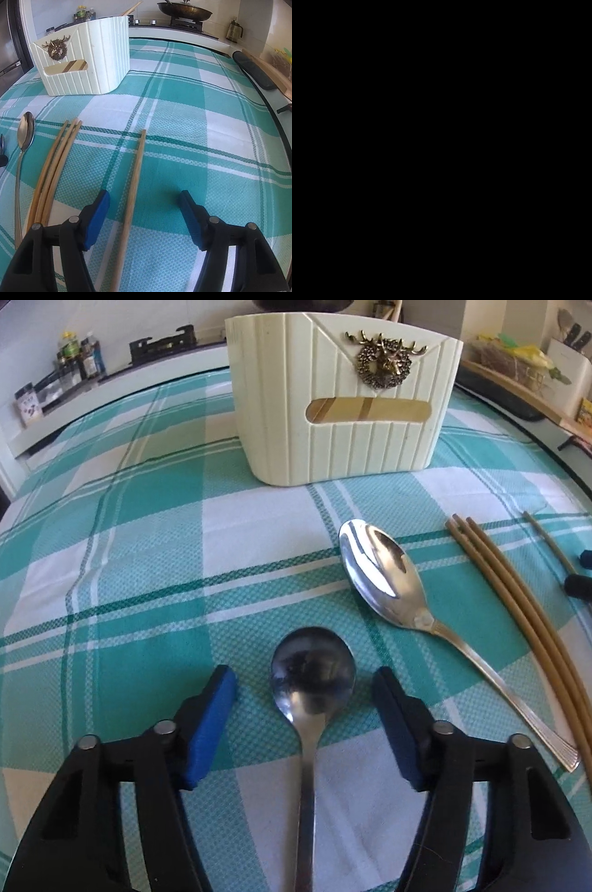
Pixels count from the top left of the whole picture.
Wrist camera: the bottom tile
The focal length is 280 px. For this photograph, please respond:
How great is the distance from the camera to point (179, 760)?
0.212 ft

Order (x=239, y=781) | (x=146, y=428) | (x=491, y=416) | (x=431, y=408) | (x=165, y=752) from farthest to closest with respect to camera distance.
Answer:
(x=491, y=416), (x=146, y=428), (x=431, y=408), (x=239, y=781), (x=165, y=752)

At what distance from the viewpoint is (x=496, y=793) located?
0.048m

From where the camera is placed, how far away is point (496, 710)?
0.106 meters

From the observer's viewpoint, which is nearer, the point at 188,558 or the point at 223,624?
the point at 223,624

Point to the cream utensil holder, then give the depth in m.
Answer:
(341, 395), 0.137 m

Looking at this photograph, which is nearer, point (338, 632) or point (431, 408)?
point (338, 632)

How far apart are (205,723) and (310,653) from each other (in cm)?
4.6

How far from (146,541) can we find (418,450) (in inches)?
8.39

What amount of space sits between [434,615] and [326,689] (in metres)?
0.074

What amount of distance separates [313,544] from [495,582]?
0.382ft

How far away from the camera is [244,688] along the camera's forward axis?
119 mm

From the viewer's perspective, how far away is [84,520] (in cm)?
18.6

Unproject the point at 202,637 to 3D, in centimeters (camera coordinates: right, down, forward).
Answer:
(-4.6, 2.0, 13.2)

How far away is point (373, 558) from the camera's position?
12.9cm

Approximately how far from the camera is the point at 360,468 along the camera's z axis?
0.192 meters

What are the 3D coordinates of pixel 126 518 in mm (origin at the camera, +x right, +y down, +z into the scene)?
(-129, -59, 181)

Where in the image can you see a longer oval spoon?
[377, 578]

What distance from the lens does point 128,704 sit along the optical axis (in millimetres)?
112

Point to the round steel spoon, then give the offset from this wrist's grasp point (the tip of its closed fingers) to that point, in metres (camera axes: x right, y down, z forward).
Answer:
(312, 687), offset (0.003, -0.003, -0.027)
